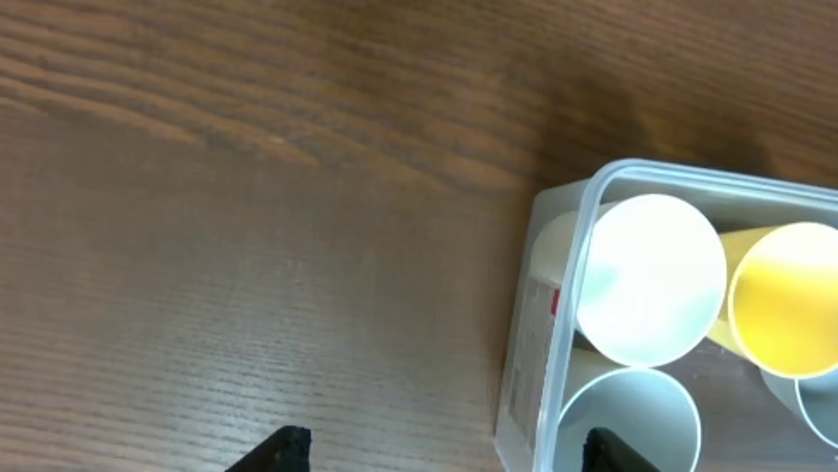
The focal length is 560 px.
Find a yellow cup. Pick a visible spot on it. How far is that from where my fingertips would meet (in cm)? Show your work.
Where the fingertips would meet: at (432, 457), depth ≈ 9.5 cm
Yellow cup: at (797, 318), depth ≈ 28.7 cm
Forward = object depth − fingertip depth = 28.7 − 9.5 = 19.2 cm
Right of the fingertips ≈ 18.8 cm
Down from the fingertips ≈ -0.3 cm
Straight-line distance = √(forward² + right² + down²) = √(19.2² + 18.8² + (-0.3)²) = 26.9 cm
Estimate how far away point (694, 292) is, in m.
0.258
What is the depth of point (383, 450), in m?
0.328
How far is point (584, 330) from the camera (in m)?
0.247
